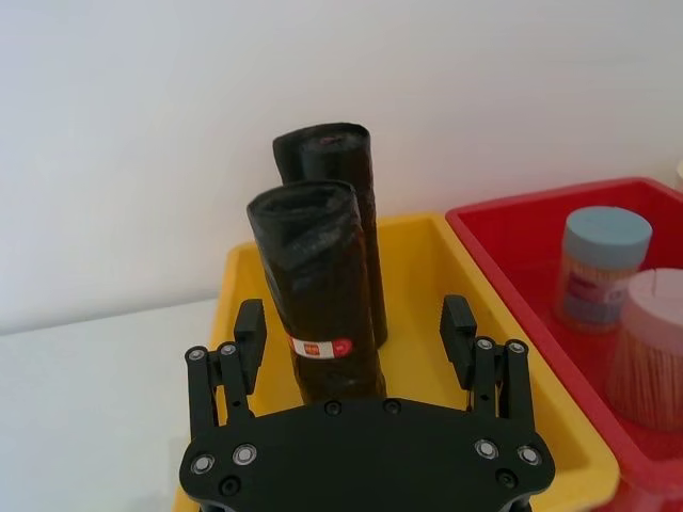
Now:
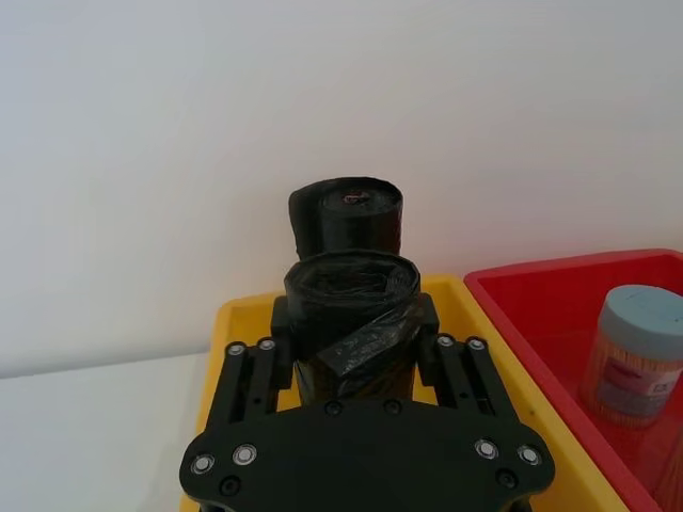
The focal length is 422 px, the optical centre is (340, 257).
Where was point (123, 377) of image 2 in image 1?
[149, 320]
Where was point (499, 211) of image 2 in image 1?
[476, 151]
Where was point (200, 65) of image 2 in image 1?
[189, 33]
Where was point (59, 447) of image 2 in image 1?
[101, 376]
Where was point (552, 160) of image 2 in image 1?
[522, 99]
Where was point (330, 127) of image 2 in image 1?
[311, 82]
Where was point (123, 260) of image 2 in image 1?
[139, 217]
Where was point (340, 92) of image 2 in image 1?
[317, 48]
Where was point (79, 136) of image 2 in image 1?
[91, 106]
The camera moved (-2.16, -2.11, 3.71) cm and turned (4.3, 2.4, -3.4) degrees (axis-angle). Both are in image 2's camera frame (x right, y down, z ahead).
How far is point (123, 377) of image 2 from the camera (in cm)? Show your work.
In image 1: (149, 320)
Lens distortion: small
Corrected for the turn = (149, 320) rotated by (-4.3, -2.4, 3.4) degrees = (120, 342)
Parallax in y = 342 − 377 = -35 px
Pixels from centre = 342 − 257 = 85 px
Depth = (focal length × move down − pixels from centre × move ahead) ÷ parallax = (422 × (-2.11) − 85 × 3.71) ÷ (-35) = (-890.42 − 315.35) ÷ (-35) = -1205.77 ÷ (-35) = 34.5 cm
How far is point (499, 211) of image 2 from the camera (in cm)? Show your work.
In image 1: (476, 151)
Lens distortion: small
Corrected for the turn = (476, 151) rotated by (-4.3, -2.4, 3.4) degrees = (460, 193)
Parallax in x = 460 − 499 = -39 px
Pixels from centre = 460 − 340 = 120 px
Depth = (focal length × move right − pixels from centre × move ahead) ÷ parallax = (422 × (-2.16) − 120 × 3.71) ÷ (-39) = (-911.52 − 445.2) ÷ (-39) = -1356.72 ÷ (-39) = 34.8 cm
